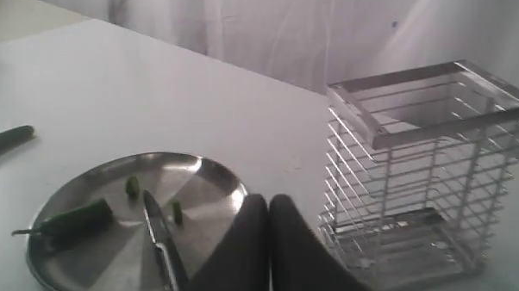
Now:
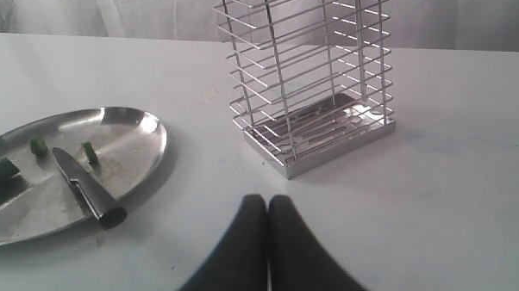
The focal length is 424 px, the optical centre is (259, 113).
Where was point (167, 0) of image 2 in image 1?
[271, 32]
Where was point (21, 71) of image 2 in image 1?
[126, 79]
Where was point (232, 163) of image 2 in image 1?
hidden
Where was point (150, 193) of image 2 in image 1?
hidden
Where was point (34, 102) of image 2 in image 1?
[133, 123]
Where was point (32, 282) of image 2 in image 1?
out of view
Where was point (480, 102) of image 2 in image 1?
out of view
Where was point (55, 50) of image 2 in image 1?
[158, 60]
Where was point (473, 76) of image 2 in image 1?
out of view
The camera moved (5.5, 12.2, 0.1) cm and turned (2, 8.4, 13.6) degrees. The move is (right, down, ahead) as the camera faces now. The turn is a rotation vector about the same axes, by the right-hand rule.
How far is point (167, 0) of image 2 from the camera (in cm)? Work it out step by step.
Match in image 1: (271, 32)
Lens distortion: small
Without the rotation = (271, 32) rotated by (-2, -8.4, -13.6) degrees = (191, 53)
Disparity in y = 53 − 0 = 53 px
Pixels from centre = 53 − 113 = -60 px
Depth = (focal length × move down − pixels from centre × move ahead) ÷ disparity = (424 × 12.2 − (-60) × 0.1) ÷ 53 = (5172.8 − (-6)) ÷ 53 = 5178.8 ÷ 53 = 97.7 cm
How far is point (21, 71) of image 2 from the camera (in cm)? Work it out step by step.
Match in image 1: (126, 79)
Lens distortion: small
Without the rotation = (126, 79) rotated by (-2, -8.4, -13.6) degrees = (52, 134)
Disparity in y = 134 − 71 = 63 px
Pixels from centre = 134 − 113 = 21 px
Depth = (focal length × move down − pixels from centre × move ahead) ÷ disparity = (424 × 12.2 − 21 × 0.1) ÷ 63 = (5172.8 − 2.1) ÷ 63 = 5170.7 ÷ 63 = 82.1 cm
